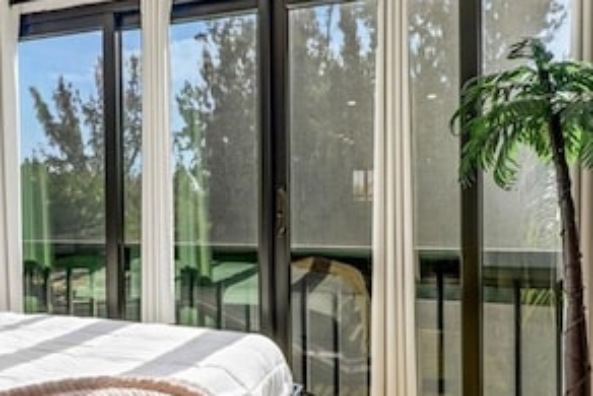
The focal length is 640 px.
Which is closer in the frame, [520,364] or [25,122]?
[520,364]

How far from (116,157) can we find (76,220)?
49cm

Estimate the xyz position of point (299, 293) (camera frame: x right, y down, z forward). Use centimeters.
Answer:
(0, 51, 342)

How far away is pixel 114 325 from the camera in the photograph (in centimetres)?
274

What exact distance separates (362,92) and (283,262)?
950mm

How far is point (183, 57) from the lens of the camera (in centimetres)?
355

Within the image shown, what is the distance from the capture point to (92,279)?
3719mm

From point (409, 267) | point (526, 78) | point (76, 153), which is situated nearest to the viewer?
point (526, 78)

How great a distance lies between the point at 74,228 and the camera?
148 inches

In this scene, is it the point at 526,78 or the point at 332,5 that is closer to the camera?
the point at 526,78

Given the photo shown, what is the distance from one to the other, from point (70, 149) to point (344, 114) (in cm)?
166

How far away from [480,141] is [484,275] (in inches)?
40.0

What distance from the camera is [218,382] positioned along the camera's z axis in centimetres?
202

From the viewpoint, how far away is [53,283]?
381cm

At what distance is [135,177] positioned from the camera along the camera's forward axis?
3.61m

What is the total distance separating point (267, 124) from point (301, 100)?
0.22 m

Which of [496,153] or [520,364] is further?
[520,364]

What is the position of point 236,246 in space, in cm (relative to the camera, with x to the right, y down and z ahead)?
(-34, 27, 347)

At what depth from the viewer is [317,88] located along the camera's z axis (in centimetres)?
340

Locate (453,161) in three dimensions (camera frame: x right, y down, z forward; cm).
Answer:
(72, -17, 321)

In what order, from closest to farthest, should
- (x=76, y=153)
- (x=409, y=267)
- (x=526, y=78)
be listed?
(x=526, y=78), (x=409, y=267), (x=76, y=153)

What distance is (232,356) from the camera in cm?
226

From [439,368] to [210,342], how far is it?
133cm
